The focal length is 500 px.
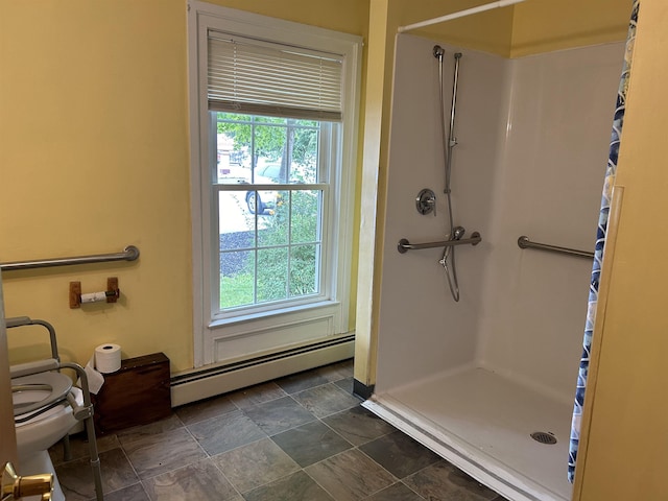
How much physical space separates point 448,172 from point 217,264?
130 cm

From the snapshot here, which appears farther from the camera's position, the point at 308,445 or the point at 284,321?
the point at 284,321

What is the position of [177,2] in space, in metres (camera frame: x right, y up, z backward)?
(-0.69, 1.09, -2.19)

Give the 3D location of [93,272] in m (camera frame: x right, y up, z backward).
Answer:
(-1.07, -0.10, -2.20)

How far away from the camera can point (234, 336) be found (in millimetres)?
2666

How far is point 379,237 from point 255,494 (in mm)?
1278

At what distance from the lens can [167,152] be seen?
228 cm

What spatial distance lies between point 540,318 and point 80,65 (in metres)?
2.59

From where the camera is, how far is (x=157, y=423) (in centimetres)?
237

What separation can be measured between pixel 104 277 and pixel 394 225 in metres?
1.39

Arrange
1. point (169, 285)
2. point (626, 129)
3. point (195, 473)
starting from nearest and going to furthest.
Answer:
point (626, 129)
point (195, 473)
point (169, 285)

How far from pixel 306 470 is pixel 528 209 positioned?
1.81 m

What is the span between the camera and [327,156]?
9.32 feet

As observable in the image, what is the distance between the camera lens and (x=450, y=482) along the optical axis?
6.65 feet

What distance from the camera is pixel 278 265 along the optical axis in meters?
2.83

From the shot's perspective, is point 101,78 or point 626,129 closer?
point 626,129

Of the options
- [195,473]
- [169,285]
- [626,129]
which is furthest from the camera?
[169,285]

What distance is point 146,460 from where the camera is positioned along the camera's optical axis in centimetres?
209

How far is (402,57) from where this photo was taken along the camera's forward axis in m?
2.35

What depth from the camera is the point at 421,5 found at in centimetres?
239

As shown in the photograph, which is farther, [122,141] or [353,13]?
[353,13]

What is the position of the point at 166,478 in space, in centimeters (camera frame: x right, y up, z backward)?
(-67, -91, -198)

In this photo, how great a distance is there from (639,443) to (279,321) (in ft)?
6.11
